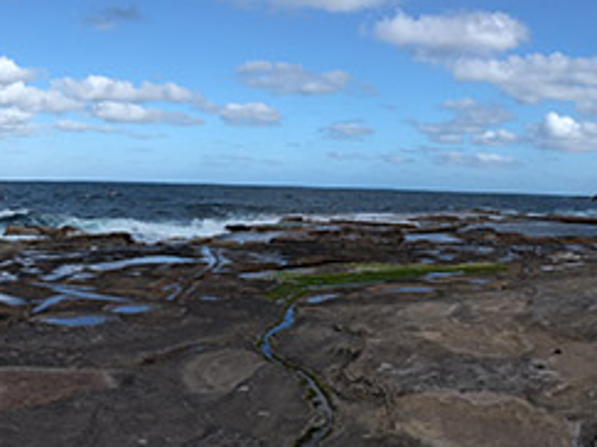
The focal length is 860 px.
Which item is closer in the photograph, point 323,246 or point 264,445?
point 264,445

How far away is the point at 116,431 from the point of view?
855cm

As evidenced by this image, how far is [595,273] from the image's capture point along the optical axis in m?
22.4

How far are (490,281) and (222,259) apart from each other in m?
9.63

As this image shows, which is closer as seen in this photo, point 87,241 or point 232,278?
point 232,278

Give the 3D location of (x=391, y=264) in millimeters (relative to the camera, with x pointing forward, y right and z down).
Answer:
(26028, 2780, 1226)

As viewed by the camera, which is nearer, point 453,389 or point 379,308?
point 453,389

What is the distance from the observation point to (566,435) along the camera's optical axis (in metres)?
8.22

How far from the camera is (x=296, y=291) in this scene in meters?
19.7

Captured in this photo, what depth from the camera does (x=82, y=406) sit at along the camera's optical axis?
9.33m

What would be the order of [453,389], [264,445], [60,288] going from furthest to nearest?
[60,288] → [453,389] → [264,445]

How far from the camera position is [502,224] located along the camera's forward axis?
54887 millimetres

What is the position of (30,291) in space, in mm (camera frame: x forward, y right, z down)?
(19296, -6135, 1544)

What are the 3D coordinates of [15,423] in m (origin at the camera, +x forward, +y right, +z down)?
(8.66, -2.90, 2.05)

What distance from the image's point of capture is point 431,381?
10286mm

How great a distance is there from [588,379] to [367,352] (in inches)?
119

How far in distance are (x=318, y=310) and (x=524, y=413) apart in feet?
25.9

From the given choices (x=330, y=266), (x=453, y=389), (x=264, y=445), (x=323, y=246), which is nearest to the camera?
(x=264, y=445)

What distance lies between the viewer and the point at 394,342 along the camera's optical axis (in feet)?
41.2

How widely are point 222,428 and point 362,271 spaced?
15.4m

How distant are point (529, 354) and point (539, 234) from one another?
34108 millimetres

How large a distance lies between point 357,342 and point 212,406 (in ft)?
12.1

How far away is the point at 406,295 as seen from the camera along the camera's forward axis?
60.5 feet
